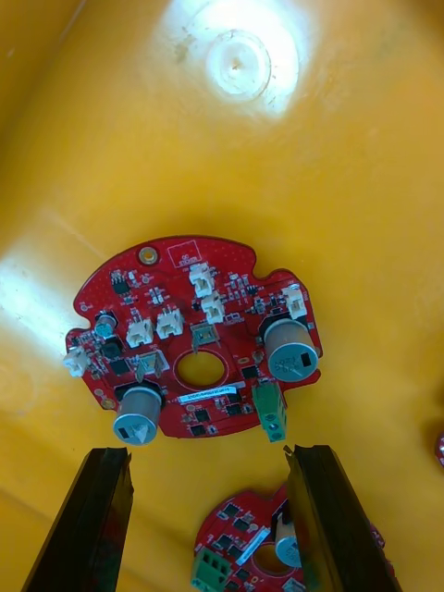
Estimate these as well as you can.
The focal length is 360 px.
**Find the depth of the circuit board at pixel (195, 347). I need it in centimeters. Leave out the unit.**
13.0

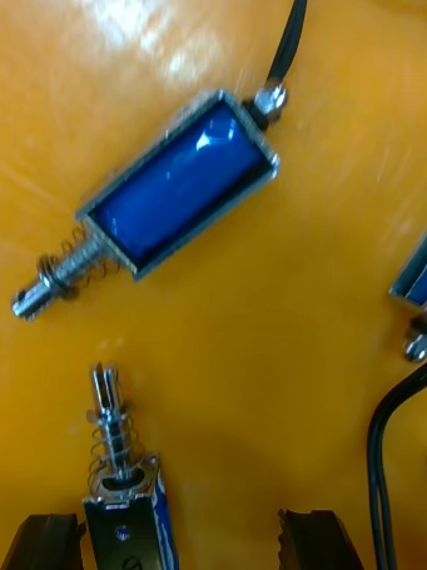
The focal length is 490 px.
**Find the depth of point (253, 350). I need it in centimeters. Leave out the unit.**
9.9

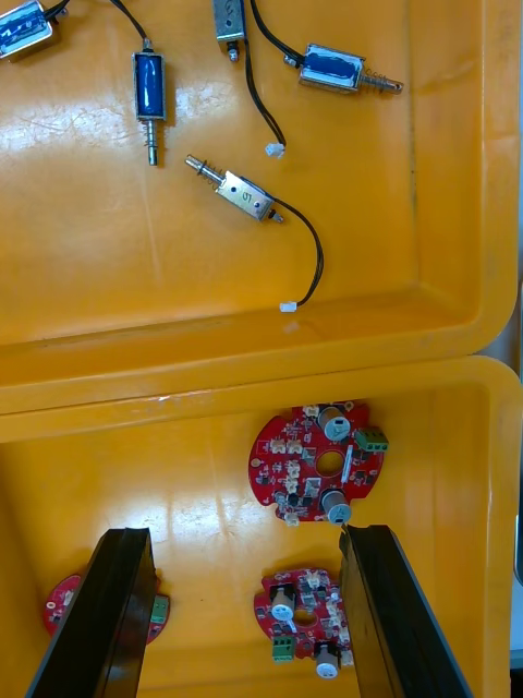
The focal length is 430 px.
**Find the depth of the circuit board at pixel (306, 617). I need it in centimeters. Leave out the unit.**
32.1

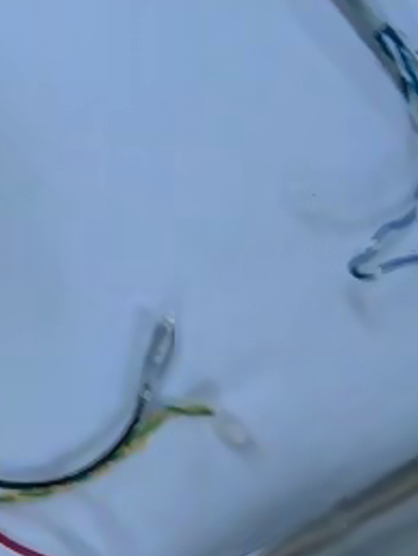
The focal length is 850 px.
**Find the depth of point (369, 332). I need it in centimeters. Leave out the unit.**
18.8

